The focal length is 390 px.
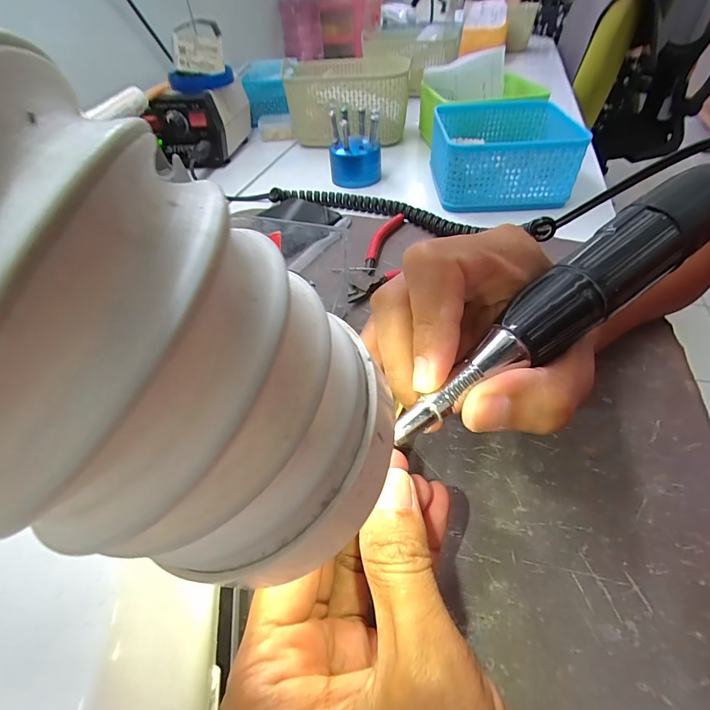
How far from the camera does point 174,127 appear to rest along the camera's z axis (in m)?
0.477

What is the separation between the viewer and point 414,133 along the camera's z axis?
0.556m

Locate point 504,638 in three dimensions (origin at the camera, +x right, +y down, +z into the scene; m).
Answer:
(0.057, 0.109, 0.149)

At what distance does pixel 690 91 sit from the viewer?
1.311 metres

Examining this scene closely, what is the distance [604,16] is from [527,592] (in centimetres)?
90.5

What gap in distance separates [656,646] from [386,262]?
27.7cm

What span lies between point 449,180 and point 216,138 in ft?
1.001

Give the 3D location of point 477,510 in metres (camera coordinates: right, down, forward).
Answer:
(0.058, 0.073, 0.182)

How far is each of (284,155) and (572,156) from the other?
0.364m

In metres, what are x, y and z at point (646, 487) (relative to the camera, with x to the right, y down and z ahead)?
(0.140, 0.064, 0.187)

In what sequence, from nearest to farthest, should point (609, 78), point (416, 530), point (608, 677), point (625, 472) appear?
point (416, 530) → point (608, 677) → point (625, 472) → point (609, 78)

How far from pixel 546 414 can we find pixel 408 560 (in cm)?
6.1

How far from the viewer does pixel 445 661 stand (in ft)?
0.289

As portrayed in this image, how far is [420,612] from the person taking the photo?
9.8cm

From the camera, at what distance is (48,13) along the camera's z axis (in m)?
0.486

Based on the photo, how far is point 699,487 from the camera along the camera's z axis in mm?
185

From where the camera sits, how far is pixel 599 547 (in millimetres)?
170

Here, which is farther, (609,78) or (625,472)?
(609,78)

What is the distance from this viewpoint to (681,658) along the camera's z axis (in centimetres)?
14.2

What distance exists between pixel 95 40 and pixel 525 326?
68.2 cm

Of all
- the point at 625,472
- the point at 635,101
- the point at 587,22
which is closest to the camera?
the point at 625,472

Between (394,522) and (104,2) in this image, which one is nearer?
(394,522)

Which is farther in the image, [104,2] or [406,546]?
[104,2]
